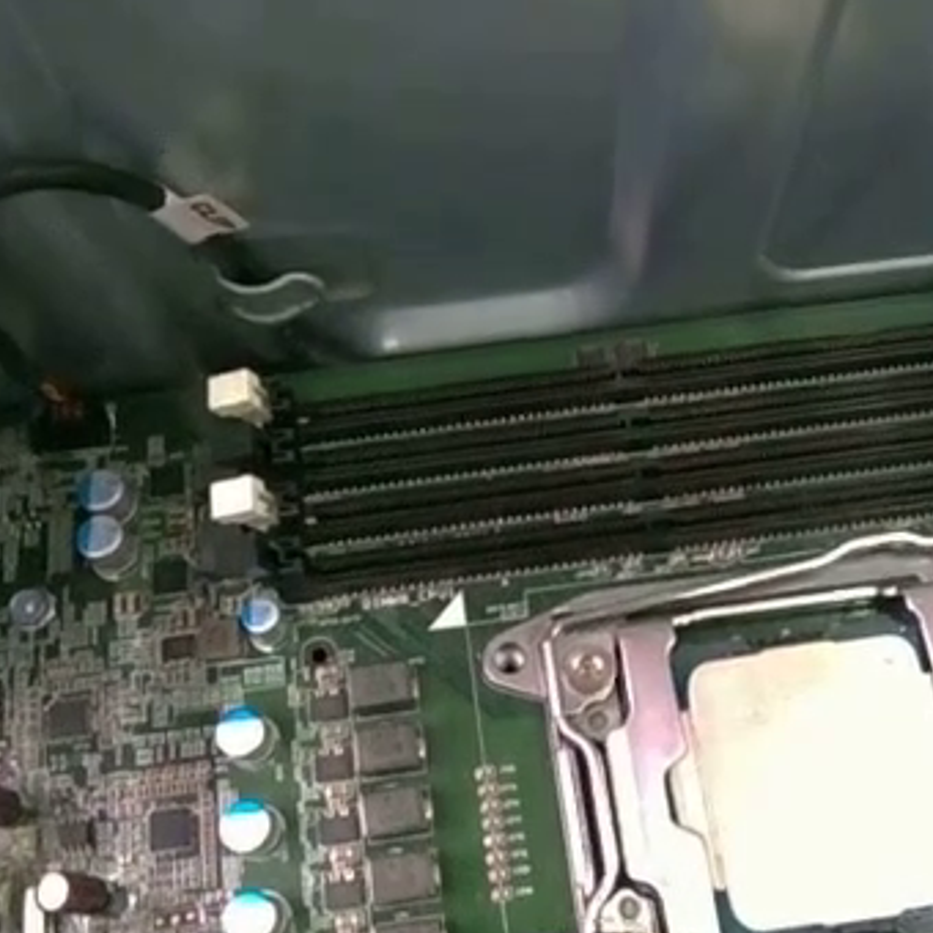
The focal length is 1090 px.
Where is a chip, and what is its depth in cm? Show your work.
Location: (391, 745)
Endpoints: (355, 747), (423, 747)
Size in the image = 423 − 355 = 68 px
Physical size ≈ 1.1 cm
Depth = focal length × physical size / size in the image = 1090 × 1.1 / 68 = 17.6 cm
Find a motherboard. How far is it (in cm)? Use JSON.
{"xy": [292, 695], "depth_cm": 18.5}
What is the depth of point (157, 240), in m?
0.172
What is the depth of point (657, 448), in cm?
20.0
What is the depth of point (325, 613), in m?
0.190
